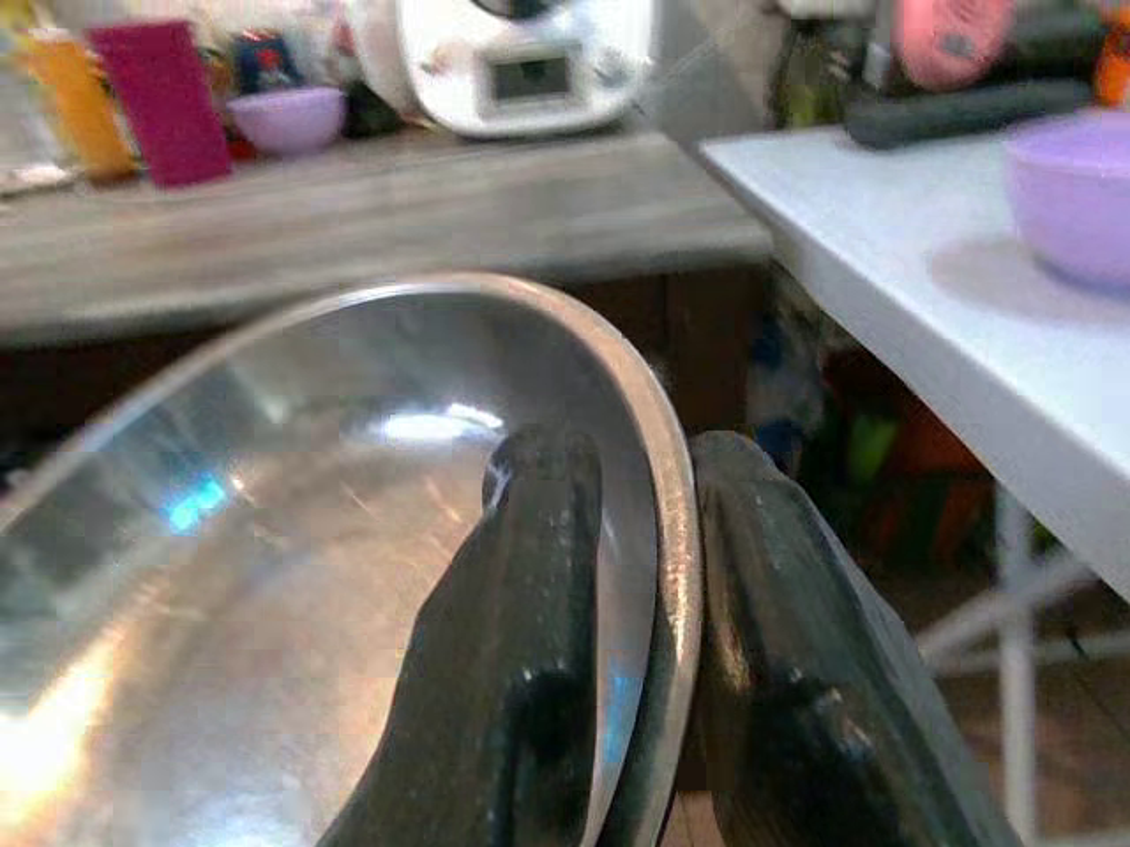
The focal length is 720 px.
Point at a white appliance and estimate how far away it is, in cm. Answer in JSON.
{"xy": [497, 69], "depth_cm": 76.4}
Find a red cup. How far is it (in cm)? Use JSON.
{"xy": [163, 43], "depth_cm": 72.7}
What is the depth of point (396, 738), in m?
0.058
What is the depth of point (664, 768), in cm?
6.7
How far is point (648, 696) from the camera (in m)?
0.071
